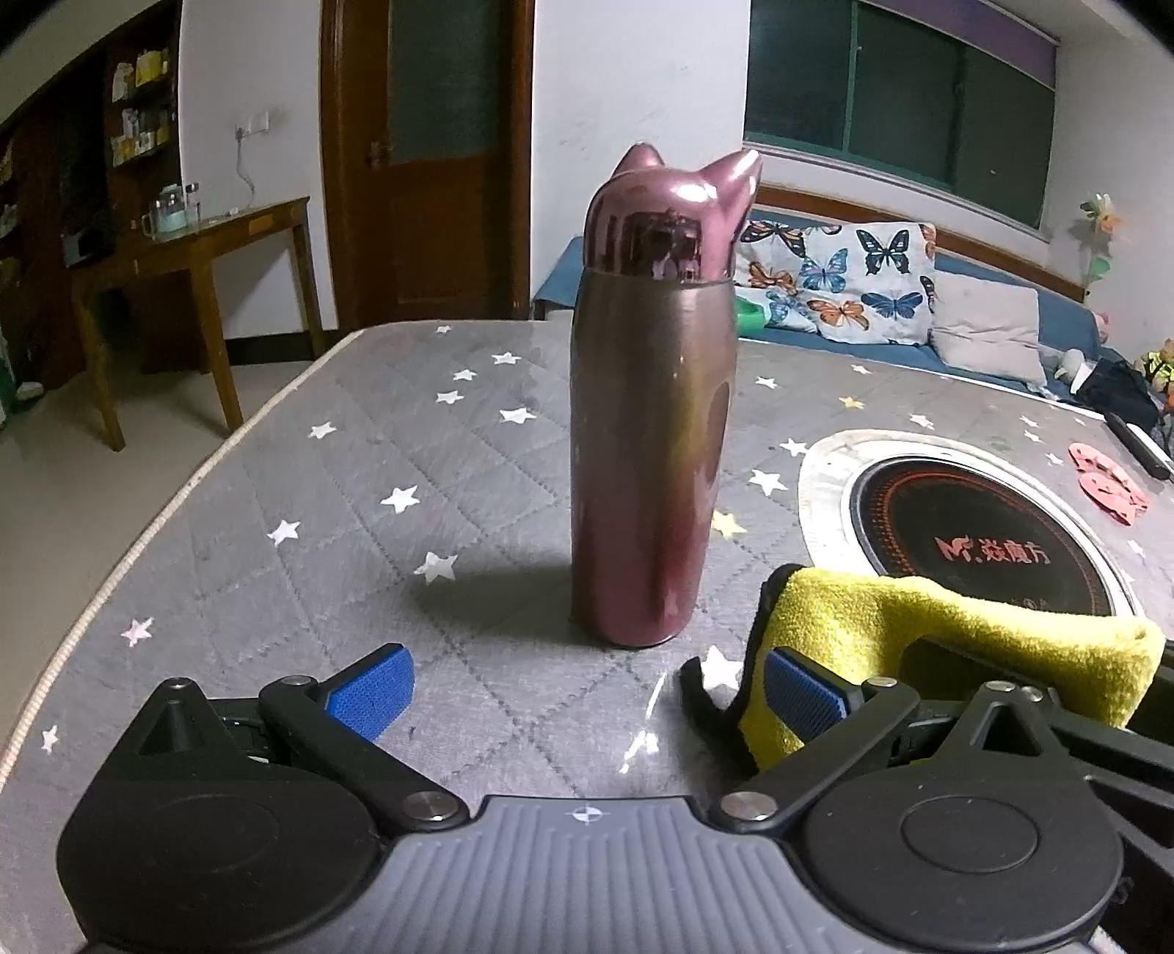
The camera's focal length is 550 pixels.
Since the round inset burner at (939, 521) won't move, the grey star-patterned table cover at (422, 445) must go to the right in the image to meet it.
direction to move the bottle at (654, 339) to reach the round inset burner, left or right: right
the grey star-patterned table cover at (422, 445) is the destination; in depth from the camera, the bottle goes farther
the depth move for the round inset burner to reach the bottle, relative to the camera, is closer
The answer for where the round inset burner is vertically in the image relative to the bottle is down.
